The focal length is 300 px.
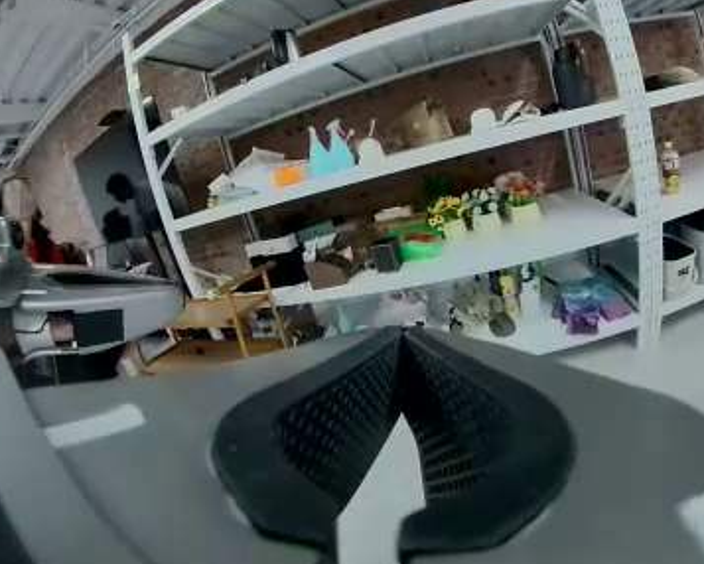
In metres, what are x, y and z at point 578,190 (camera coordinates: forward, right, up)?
(1.152, 1.105, 0.395)

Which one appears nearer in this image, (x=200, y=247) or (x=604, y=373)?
(x=604, y=373)

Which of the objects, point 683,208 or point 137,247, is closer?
point 683,208

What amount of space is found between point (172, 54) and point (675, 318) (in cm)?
269.8

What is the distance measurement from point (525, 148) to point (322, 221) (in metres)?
1.215

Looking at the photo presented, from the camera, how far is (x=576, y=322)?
99.4cm

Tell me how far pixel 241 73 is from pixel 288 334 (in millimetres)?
1504

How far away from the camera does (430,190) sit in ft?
4.044

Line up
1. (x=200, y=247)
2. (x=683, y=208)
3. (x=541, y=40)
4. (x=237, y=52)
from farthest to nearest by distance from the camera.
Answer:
(x=200, y=247), (x=237, y=52), (x=541, y=40), (x=683, y=208)

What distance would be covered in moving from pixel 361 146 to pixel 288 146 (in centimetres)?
79.2

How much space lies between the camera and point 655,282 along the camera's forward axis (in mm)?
788

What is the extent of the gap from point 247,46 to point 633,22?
2134mm

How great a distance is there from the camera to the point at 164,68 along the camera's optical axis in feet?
5.501

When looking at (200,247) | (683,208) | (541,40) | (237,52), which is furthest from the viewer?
(200,247)

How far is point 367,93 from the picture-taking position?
1340mm

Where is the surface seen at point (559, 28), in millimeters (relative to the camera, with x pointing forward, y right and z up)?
(827, 937, 1123)

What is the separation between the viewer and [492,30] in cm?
74.8

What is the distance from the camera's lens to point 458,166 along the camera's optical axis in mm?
1375

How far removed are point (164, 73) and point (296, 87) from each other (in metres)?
1.518

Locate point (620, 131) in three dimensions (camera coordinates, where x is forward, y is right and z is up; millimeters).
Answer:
(1025, 1388, 705)

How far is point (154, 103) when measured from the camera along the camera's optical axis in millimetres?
1264

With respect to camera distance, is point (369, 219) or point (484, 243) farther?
point (369, 219)

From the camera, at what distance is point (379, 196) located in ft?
5.213
